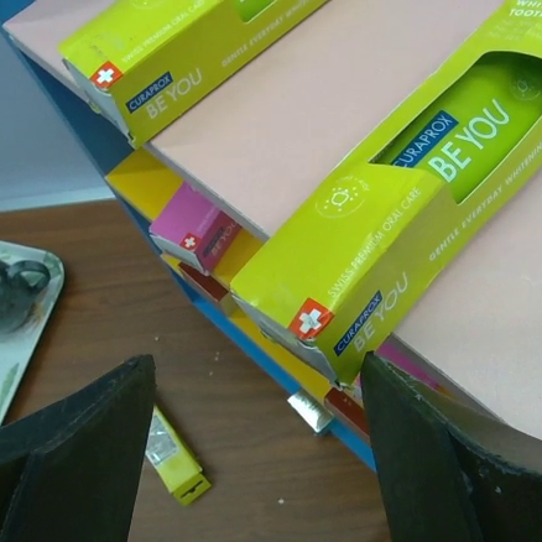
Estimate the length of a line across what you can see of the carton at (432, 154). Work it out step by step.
Actual size: about 4.8 cm
Endpoints: (389, 116), (497, 211)
Size in pixels = sqrt((497 - 389)^2 + (211 - 116)^2) = 144 px
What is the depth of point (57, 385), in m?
0.610
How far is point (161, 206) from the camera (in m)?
0.354
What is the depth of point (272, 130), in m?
0.201
